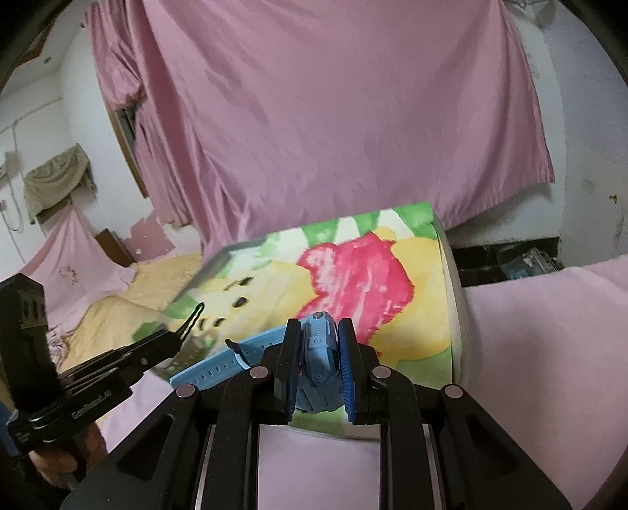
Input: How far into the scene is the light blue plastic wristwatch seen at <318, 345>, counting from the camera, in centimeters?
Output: 10.6 centimeters
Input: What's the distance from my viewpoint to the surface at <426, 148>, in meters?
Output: 0.718 meters
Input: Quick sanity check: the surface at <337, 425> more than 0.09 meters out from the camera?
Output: yes
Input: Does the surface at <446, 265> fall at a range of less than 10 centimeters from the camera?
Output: no
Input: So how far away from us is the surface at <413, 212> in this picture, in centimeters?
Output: 27.1 centimeters
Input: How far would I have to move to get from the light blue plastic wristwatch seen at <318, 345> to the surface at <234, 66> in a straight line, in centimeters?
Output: 104.3 centimeters
